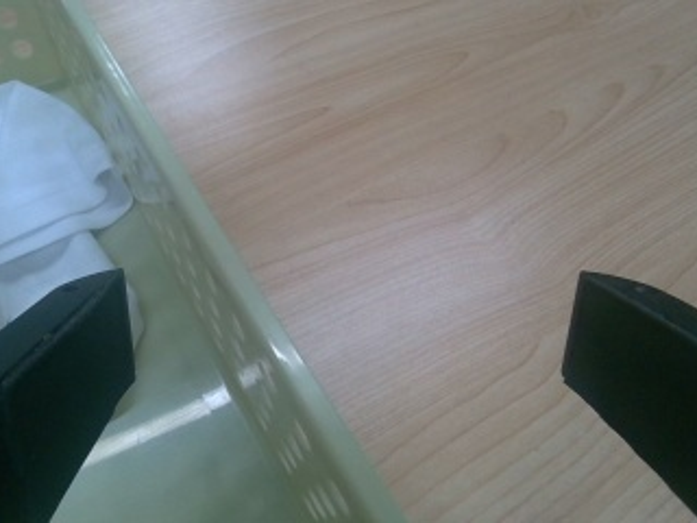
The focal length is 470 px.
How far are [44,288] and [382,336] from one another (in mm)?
133

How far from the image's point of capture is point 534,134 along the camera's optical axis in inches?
10.30

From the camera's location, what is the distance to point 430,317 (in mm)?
201

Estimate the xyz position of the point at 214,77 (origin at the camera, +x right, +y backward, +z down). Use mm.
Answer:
(-73, -251, -100)

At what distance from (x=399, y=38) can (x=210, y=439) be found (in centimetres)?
24.5

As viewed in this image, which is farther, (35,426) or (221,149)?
(221,149)

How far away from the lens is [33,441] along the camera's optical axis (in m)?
0.060

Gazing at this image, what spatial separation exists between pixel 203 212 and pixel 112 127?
7.7cm

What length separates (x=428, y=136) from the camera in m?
0.250

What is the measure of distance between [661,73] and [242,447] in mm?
319

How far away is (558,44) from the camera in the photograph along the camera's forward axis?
30.3 cm

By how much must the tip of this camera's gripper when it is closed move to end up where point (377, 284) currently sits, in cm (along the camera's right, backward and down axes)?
(1.3, -9.1, 0.2)

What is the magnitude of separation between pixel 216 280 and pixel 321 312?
87 mm

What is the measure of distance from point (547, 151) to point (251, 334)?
21.0 centimetres

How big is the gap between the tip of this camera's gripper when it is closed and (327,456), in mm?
38

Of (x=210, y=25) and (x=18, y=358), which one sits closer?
(x=18, y=358)

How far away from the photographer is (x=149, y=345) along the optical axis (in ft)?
0.572

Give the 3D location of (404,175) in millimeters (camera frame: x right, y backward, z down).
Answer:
(27, -236, -42)

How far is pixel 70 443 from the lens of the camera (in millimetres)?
69

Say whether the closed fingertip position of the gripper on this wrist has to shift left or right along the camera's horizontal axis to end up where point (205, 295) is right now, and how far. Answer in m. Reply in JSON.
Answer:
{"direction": "left", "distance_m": 0.041}

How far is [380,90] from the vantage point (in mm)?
263

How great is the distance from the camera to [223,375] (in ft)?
0.564

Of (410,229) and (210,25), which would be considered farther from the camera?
(210,25)

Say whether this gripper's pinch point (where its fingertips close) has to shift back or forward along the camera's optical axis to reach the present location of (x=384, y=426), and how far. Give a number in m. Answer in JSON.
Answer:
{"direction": "forward", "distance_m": 0.063}

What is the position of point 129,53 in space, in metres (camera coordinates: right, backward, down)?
(-0.122, -0.252, -0.116)

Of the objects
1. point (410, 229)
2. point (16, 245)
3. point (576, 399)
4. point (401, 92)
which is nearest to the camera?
point (16, 245)

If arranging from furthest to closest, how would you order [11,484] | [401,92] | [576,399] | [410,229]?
1. [401,92]
2. [410,229]
3. [576,399]
4. [11,484]
